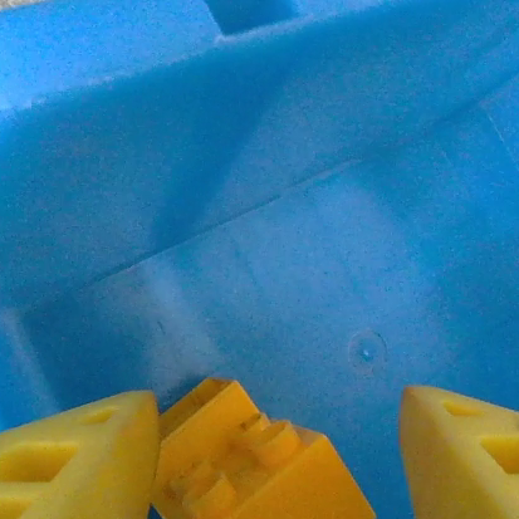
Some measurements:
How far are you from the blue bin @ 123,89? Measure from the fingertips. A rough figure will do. 7 centimeters
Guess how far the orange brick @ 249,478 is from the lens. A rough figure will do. 10 centimeters
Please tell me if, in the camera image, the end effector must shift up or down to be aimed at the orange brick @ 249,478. Down
